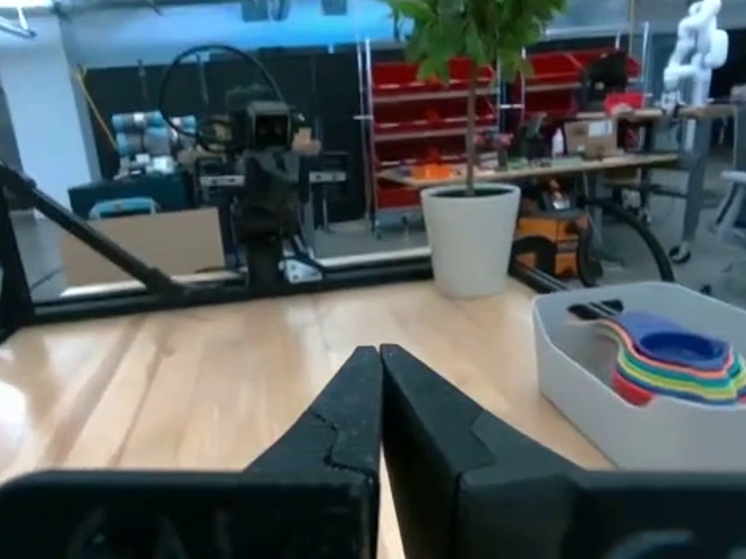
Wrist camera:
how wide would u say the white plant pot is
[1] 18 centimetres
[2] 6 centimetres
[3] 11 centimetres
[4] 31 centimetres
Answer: 3
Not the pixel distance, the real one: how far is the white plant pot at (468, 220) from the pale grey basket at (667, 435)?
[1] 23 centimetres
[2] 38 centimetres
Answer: 2
